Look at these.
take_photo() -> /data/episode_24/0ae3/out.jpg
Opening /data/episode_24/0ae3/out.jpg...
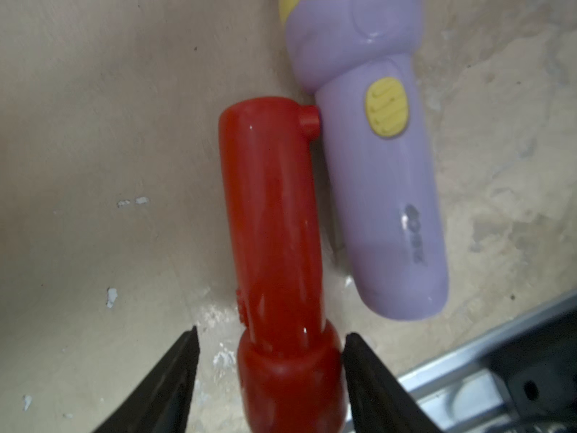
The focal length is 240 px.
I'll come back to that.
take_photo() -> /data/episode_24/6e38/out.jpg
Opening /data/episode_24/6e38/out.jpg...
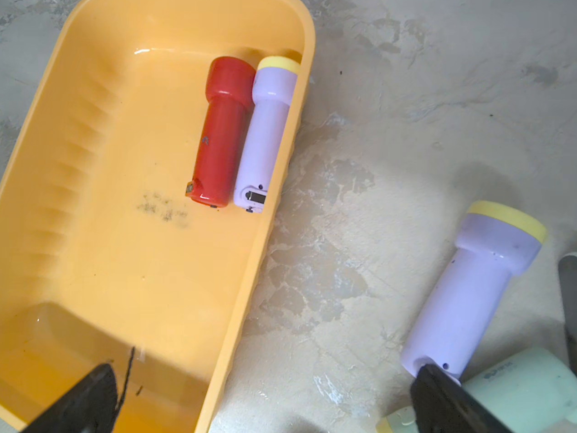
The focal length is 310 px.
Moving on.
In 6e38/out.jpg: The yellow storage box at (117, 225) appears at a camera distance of 0.312 m.
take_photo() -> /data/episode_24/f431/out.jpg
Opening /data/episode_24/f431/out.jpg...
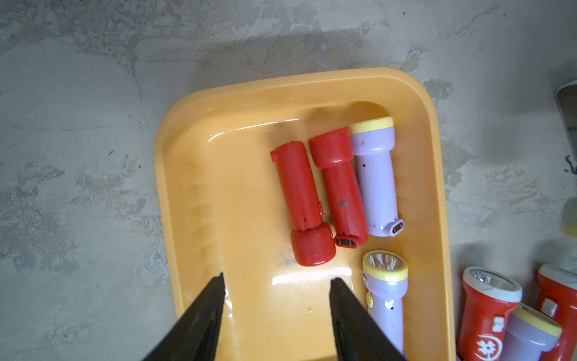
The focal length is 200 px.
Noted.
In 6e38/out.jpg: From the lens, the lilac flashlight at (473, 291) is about 0.212 m away.
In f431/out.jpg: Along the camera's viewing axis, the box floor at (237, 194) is 0.239 m out.
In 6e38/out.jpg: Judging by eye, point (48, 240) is 0.304 m from the camera.
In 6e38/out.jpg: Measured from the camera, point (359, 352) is 0.250 m away.
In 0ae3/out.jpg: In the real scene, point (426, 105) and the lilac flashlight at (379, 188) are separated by 0.058 m, point to point.
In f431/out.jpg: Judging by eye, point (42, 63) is 0.223 m from the camera.
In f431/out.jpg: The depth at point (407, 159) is 0.209 m.
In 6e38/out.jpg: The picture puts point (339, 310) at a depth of 0.258 m.
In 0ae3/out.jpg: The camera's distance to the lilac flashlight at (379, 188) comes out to 0.086 m.
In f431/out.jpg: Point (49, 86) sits 0.225 m from the camera.
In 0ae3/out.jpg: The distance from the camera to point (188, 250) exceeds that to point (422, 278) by 0.030 m.
